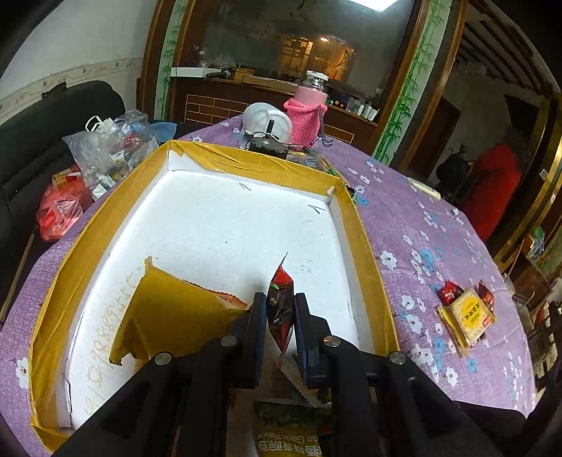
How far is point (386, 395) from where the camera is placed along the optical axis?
0.054 meters

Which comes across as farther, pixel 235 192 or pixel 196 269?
pixel 235 192

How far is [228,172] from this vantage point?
0.842ft

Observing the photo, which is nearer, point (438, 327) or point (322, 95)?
point (438, 327)

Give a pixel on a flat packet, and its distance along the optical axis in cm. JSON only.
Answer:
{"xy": [168, 316], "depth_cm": 8.8}

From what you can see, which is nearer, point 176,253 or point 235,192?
point 176,253

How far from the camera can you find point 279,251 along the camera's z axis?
0.205 metres

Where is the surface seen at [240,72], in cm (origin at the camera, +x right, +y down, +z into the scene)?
(-22.1, -100.7, 98.0)

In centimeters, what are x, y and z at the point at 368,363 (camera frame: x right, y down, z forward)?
(3.5, 4.7, 6.9)

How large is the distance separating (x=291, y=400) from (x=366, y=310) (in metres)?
0.096

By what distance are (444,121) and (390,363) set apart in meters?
5.372

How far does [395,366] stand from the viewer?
5.9 centimetres

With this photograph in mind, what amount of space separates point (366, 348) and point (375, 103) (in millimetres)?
1302

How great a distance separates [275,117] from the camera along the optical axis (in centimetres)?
35.3

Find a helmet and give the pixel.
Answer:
[263,119]

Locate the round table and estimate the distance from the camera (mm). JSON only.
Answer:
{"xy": [421, 225], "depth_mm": 375}

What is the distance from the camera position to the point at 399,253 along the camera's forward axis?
271 mm

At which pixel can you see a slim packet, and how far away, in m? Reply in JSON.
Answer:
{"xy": [280, 306], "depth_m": 0.110}

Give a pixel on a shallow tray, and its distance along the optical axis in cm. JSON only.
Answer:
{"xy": [355, 225], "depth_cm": 21.5}

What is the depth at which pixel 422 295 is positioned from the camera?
8.84 inches

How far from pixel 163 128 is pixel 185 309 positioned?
113.5 centimetres

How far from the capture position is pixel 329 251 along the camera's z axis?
0.224 m

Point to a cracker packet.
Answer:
(467, 316)
